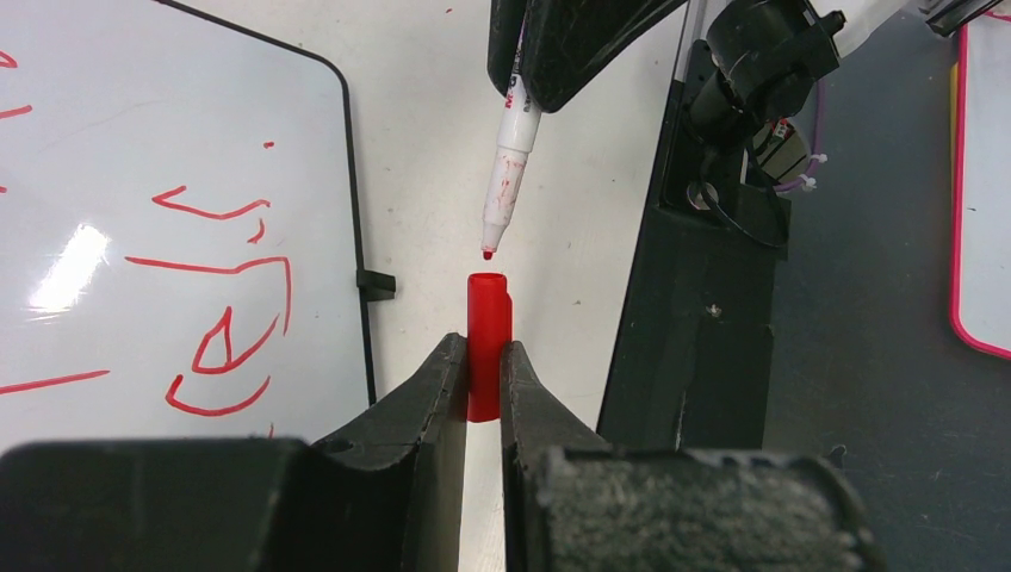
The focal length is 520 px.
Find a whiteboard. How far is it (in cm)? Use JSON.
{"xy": [184, 322], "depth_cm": 28.9}
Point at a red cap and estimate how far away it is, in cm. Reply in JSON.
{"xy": [489, 303], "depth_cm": 14.1}
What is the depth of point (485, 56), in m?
0.482
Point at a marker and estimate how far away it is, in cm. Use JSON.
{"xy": [521, 116], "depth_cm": 13.2}
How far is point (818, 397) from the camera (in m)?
0.430
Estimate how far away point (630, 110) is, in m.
0.491
